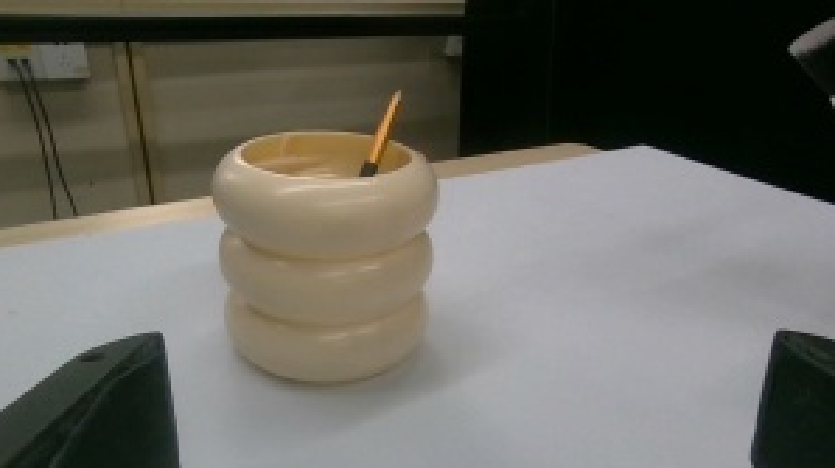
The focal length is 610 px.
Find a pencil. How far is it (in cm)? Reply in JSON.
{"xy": [382, 133], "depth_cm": 29.4}
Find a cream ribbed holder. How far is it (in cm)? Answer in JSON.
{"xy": [323, 245], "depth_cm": 24.8}
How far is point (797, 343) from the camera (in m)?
0.079
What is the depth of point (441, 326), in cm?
33.8
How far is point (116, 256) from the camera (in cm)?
39.2
